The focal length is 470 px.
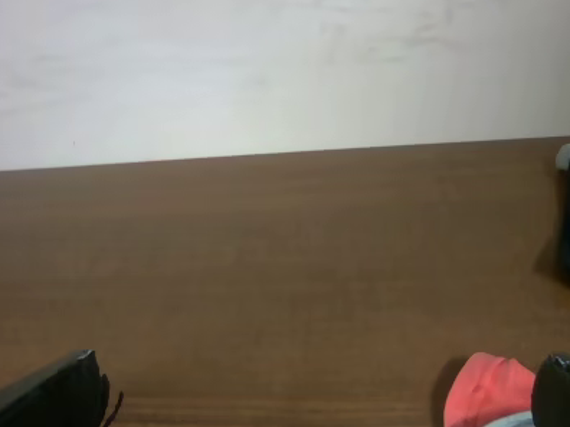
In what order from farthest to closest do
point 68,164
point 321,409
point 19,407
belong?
point 68,164, point 321,409, point 19,407

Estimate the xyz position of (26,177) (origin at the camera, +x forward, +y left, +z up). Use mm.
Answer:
(657, 350, 49)

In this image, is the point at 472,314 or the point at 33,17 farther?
the point at 33,17

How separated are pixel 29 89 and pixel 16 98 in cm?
2.4

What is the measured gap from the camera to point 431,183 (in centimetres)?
51.9

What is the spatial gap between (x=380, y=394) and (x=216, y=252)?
216 millimetres

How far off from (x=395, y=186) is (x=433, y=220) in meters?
0.081

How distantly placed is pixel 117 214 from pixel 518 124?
0.510 metres

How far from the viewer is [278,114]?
608 mm

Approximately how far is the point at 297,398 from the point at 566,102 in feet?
1.699

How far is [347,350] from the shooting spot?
0.324 m

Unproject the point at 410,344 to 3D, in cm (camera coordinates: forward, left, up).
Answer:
(32.0, -8.8, -9.1)

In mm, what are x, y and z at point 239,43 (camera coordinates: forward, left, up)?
(565, 54, 205)

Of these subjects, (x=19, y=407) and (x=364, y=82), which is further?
(x=364, y=82)

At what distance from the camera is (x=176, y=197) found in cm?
55.3

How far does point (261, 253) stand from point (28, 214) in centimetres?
30.1

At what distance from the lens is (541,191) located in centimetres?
47.7

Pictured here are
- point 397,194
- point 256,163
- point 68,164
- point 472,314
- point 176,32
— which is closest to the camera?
point 472,314

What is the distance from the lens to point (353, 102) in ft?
1.943

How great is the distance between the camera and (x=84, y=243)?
48.9 cm

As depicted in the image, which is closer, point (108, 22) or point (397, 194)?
point (397, 194)

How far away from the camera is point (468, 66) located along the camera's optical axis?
0.558 metres

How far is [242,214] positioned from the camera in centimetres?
50.3
